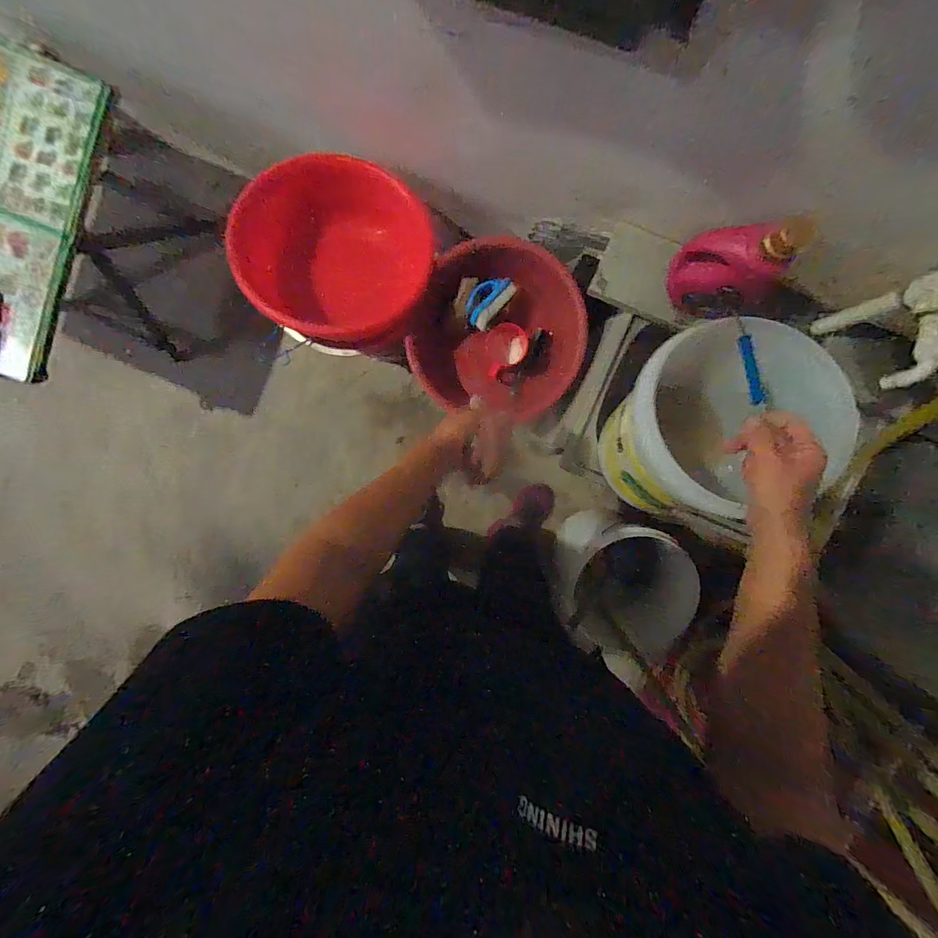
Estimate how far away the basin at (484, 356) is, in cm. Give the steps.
Edges: (517, 237), (517, 422)
Real span ≈ 42.1 cm
Span in the image = 422 - 237 = 185 px
Focal length ≈ 410 px
Depth = focal length · real span / span in the image = 410 · 42.1 / 185 = 93.3 cm
